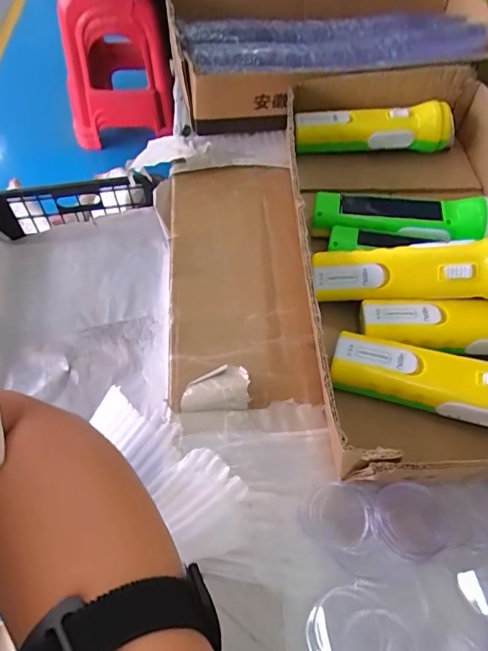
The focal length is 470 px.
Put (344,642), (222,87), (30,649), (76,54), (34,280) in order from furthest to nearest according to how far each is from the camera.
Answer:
(76,54), (34,280), (222,87), (344,642), (30,649)

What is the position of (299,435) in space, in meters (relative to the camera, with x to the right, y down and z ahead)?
(0.040, 0.080, 0.344)

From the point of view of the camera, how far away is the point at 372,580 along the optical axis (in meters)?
0.289

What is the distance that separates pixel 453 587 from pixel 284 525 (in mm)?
107

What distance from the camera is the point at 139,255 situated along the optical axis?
3.292 ft

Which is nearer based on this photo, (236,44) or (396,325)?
(396,325)

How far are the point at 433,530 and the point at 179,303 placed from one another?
0.265m

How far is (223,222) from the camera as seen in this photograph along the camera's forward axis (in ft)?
1.524

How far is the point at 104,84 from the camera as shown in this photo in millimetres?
1476

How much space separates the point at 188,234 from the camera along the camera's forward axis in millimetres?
459

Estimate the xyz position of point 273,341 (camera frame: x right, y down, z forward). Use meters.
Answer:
(0.025, 0.013, 0.392)

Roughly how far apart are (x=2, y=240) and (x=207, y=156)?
71.6 cm

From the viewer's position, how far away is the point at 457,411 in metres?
0.324

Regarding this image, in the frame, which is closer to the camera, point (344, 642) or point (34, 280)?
point (344, 642)

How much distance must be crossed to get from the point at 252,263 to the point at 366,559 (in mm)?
266

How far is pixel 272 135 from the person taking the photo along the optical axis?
0.540m

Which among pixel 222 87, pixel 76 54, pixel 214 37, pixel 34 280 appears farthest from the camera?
pixel 76 54

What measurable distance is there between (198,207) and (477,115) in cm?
31.3

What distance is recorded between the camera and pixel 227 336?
397 millimetres

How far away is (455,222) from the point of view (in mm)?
412

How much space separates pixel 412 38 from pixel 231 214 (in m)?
0.360

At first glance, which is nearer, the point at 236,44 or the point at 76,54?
the point at 236,44

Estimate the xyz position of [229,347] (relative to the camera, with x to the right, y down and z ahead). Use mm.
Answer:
(-12, 18, 387)
